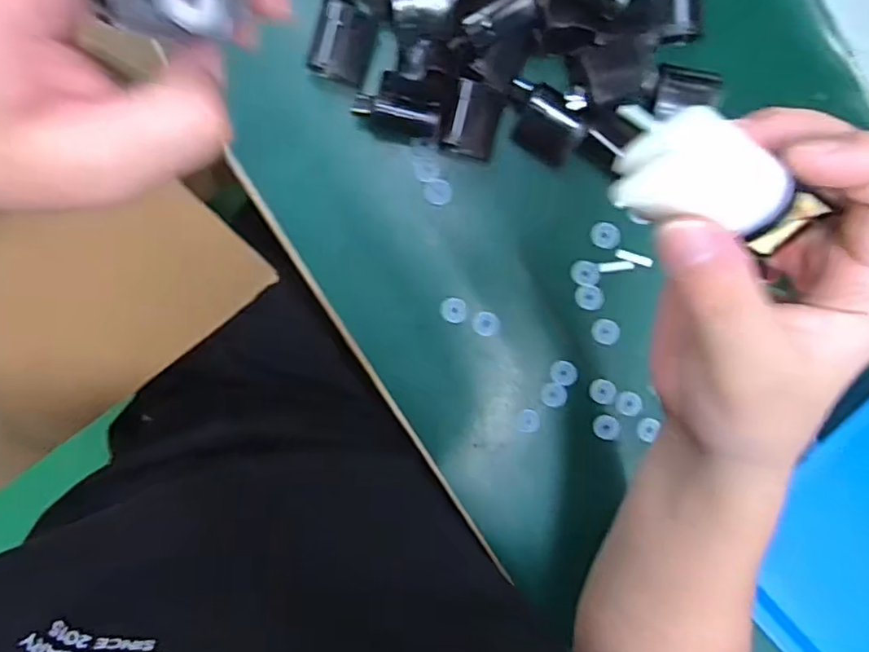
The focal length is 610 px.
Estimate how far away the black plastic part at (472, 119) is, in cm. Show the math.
Opposite edges: (481, 81), (461, 156)
Actual span ≈ 5.2 cm
Span in pixels = √((481 − 461)² + (156 − 81)²) = 78 px
Distance from the camera = focal length × actual span ÷ span in pixels = 610 × 5.2 ÷ 78 = 40.7 cm
